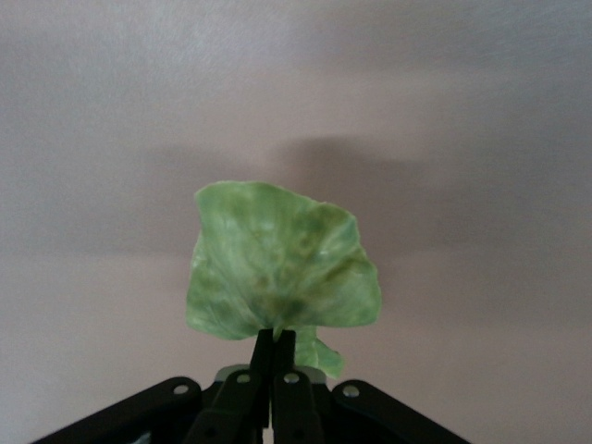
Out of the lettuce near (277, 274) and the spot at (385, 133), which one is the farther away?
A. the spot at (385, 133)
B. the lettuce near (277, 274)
A. the spot at (385, 133)
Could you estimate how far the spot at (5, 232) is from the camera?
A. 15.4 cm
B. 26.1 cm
B. 26.1 cm
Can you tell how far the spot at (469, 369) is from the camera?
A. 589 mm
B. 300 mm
B. 300 mm
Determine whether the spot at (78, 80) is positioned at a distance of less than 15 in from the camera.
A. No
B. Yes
B. Yes
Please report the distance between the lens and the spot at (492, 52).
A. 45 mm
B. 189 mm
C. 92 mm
B. 189 mm
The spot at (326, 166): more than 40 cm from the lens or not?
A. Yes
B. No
B. No
